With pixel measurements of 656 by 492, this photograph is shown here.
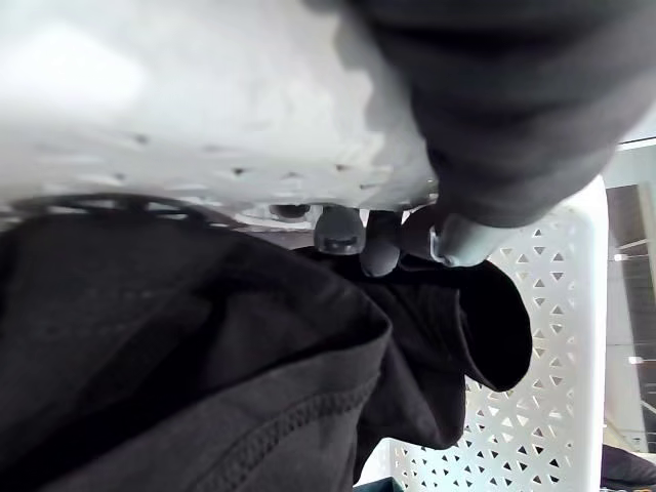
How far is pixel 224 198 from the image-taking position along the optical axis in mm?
80

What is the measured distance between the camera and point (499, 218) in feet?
0.221

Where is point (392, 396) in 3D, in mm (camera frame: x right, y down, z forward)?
(30, 74, 162)

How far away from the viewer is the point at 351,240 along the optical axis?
0.349 feet

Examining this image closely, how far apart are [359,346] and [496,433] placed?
17.2 centimetres

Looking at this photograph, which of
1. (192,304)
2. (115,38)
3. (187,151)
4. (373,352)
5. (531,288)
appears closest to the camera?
(115,38)

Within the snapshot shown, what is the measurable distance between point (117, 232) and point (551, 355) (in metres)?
0.215

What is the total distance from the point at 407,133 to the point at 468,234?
30mm

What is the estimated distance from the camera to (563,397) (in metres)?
0.178

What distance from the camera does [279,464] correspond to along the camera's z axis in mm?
72

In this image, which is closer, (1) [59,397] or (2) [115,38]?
(2) [115,38]

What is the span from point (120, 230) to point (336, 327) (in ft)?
0.207

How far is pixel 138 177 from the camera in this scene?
63mm

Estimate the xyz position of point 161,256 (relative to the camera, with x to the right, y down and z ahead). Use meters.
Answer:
(-0.041, 0.000, 0.074)

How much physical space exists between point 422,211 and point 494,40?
62 millimetres

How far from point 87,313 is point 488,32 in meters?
0.085

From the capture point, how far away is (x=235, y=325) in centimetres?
8.3

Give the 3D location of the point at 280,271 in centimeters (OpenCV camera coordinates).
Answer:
(-1.7, 0.5, 9.5)

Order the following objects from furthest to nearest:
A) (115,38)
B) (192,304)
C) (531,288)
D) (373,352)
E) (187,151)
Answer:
(531,288) > (373,352) > (192,304) > (187,151) > (115,38)

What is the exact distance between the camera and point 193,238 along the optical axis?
8.0 centimetres

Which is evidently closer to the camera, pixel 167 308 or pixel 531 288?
pixel 167 308

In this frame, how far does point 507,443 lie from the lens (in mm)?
200

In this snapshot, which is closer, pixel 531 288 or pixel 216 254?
pixel 216 254
